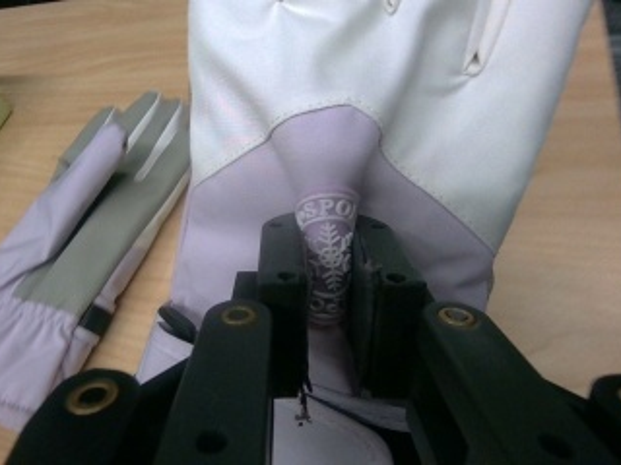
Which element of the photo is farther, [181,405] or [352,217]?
[352,217]

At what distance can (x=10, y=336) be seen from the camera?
224mm

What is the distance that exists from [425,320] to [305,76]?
0.059m

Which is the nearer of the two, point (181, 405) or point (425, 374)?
point (181, 405)

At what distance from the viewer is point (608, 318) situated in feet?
0.673

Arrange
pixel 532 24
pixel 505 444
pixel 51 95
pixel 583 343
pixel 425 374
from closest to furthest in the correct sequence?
1. pixel 505 444
2. pixel 425 374
3. pixel 532 24
4. pixel 583 343
5. pixel 51 95

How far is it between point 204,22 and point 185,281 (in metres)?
0.078

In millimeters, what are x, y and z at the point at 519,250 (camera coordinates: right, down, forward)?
(109, 10, 230)

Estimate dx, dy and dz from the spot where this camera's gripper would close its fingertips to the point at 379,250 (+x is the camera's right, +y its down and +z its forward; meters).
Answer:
(0.013, -0.003, -0.026)

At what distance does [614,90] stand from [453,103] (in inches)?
9.20

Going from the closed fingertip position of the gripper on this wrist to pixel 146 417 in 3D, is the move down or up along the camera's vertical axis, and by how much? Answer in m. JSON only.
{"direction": "down", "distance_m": 0.020}

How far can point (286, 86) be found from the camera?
96 mm

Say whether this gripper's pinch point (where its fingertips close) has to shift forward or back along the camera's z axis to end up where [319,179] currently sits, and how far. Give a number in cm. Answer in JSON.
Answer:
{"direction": "back", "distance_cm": 1.9}

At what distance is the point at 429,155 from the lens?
102mm

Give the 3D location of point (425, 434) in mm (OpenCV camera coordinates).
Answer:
(19, 34, 72)

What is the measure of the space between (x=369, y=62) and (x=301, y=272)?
51mm

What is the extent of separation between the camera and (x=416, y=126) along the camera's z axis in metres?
0.101

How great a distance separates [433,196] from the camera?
10.5 cm

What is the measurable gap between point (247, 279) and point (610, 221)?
0.218 metres

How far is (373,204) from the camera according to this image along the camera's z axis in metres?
0.106

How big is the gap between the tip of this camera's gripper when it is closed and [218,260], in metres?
0.033

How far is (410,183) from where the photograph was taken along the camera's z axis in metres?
0.103

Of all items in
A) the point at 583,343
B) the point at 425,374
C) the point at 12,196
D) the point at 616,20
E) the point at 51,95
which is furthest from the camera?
the point at 616,20

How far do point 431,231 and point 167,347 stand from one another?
0.086 meters

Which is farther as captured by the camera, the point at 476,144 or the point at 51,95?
the point at 51,95

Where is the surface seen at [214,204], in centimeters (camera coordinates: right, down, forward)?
(-2.8, -0.8, 11.9)

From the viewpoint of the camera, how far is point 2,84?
0.429 metres
